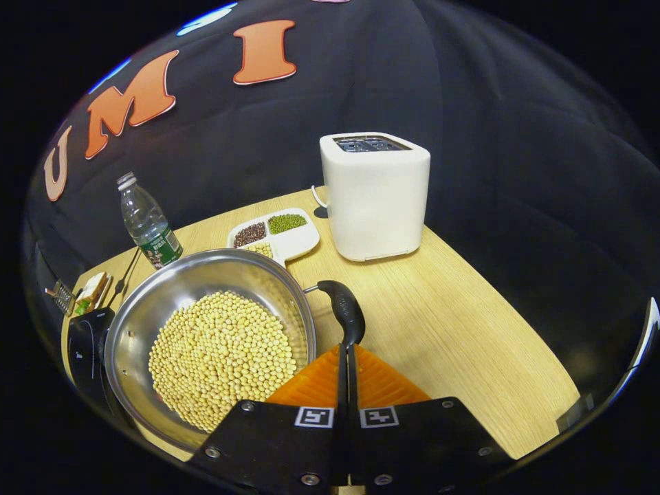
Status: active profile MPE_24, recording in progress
Question: Which is the far one, the pot handle @ (342, 312) or the spot at pixel (370, 198)?
Answer: the spot at pixel (370, 198)

Question: Which is the closer of the two, the spot at pixel (280, 252) or the spot at pixel (326, 146)?
Answer: the spot at pixel (326, 146)

Question: what depth is the spot at pixel (176, 173) at
Round it.
Answer: 45 centimeters

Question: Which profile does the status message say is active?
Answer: MPE_24

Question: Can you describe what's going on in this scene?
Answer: A gripper with orange fingers is positioned by the black handle of a metal pan full of pale yellow beans on a light wooden table. Around it are a clear bottle, a white divided dish and a tall white appliance. Dark fabric hangs behind, with large orange letters on it.

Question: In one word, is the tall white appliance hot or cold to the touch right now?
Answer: Unknown

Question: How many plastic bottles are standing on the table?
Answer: There is one plastic bottle on the table.

Question: Is the spot at pixel (170, 196) at less than 20 centimeters from the camera?
Answer: no

